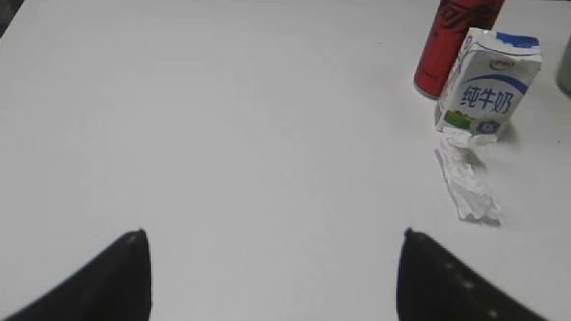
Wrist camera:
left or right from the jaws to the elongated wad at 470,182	right
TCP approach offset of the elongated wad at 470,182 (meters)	0.30
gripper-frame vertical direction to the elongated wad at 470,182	down
